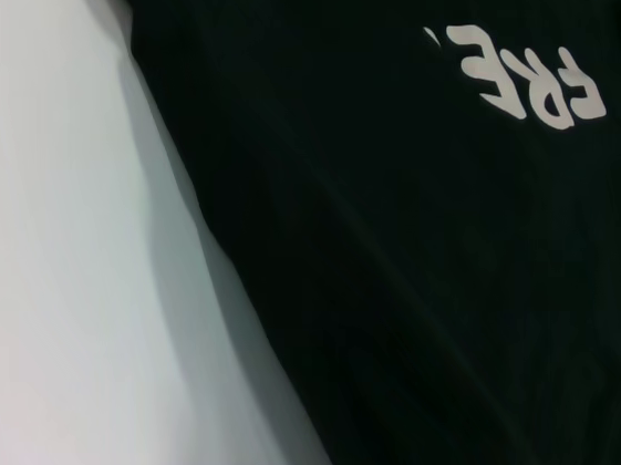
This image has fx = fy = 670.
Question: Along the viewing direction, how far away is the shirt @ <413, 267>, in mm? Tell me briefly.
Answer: From the viewpoint of this photo, the shirt @ <413, 267> is 244 mm away.

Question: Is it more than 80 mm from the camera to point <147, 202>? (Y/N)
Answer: Y

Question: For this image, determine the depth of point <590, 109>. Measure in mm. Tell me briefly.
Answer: Seen from the camera, point <590, 109> lies at a depth of 370 mm.

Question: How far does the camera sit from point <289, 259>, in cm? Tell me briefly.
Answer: The depth of point <289, 259> is 20.2 cm.

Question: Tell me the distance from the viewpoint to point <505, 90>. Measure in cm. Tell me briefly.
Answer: The camera sees point <505, 90> at a depth of 33.0 cm.

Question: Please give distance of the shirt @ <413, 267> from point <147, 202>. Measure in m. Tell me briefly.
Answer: The 3D distance between the shirt @ <413, 267> and point <147, 202> comes to 0.097 m.

